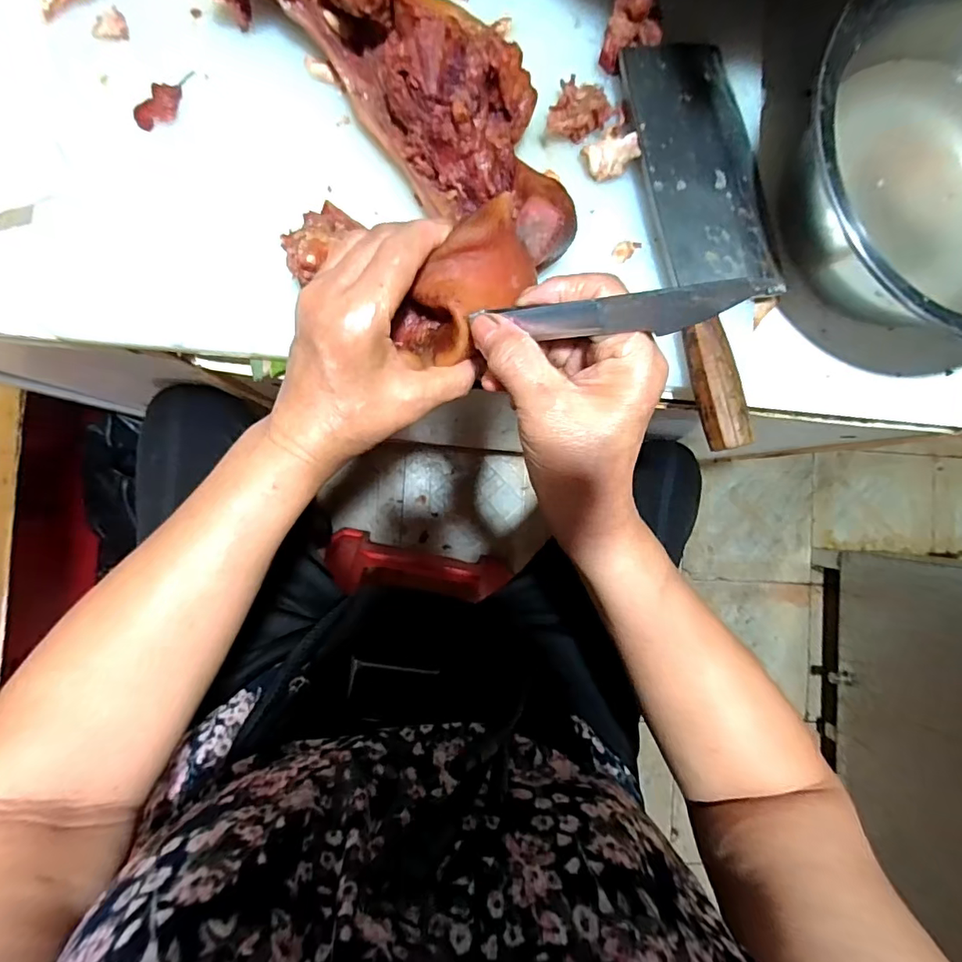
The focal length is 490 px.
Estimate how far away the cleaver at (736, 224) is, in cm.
33.9
